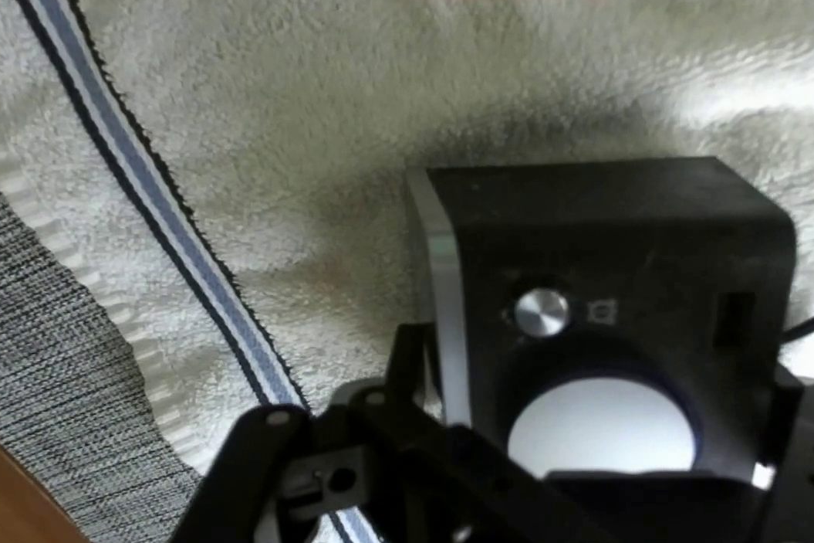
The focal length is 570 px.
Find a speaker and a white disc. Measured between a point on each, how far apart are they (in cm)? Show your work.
Speaker: at (603, 270), depth ≈ 11.3 cm
White disc: at (603, 425), depth ≈ 12.1 cm
Gap across the image ≈ 3.3 cm
Depth gap = 12.1 − 11.3 = 0.8 cm
Total distance = √(gap across the image² + depth gap²) = √(3.3² + 0.8²) = 3.4 cm
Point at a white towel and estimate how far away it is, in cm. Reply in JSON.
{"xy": [298, 94], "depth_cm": 16.1}
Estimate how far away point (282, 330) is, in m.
0.194
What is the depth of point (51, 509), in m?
0.248
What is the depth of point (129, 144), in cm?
17.3
